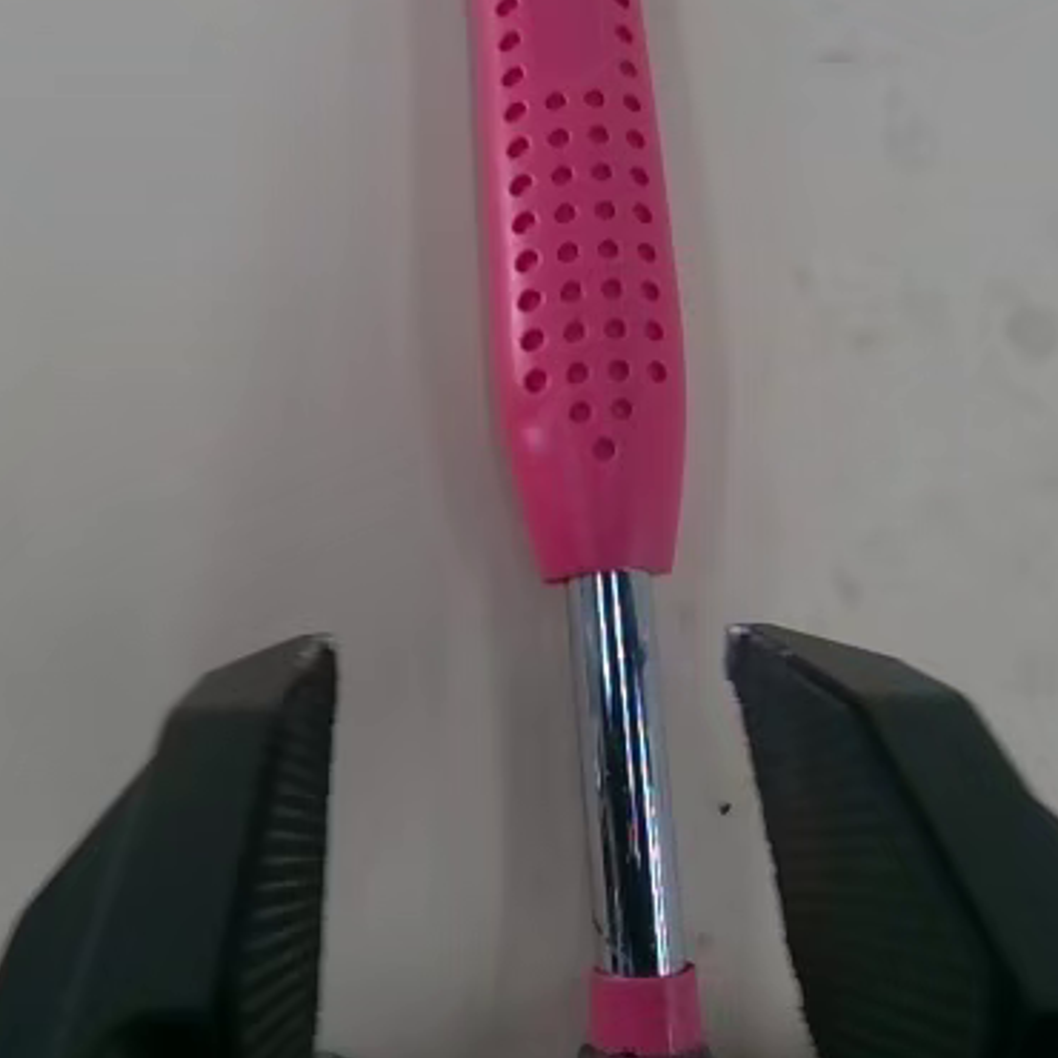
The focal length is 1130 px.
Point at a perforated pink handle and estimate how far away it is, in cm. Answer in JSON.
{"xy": [576, 193], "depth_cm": 13.1}
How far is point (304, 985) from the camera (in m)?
0.079
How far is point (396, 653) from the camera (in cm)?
13.0
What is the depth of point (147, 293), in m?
0.139
